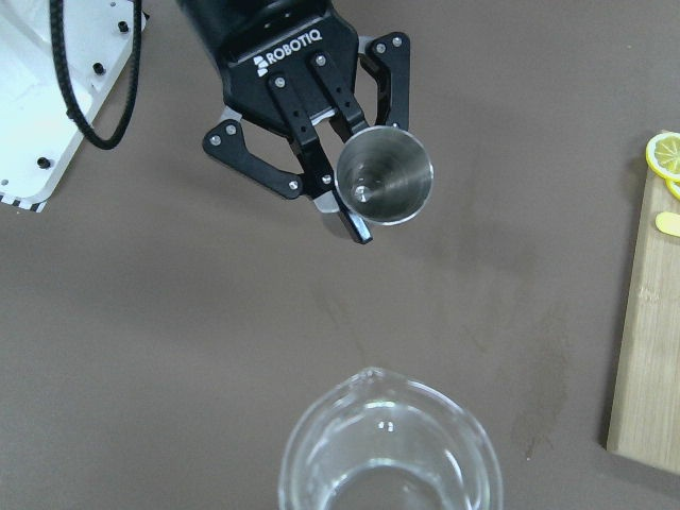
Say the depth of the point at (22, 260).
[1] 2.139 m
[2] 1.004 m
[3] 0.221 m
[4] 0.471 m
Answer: 4
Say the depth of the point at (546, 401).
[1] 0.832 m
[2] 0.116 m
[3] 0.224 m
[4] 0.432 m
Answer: 4
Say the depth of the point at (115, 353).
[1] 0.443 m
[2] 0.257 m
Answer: 1
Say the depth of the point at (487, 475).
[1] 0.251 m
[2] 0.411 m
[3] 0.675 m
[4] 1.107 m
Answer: 2
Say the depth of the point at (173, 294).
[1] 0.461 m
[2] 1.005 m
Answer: 1
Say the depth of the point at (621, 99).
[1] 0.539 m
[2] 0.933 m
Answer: 1
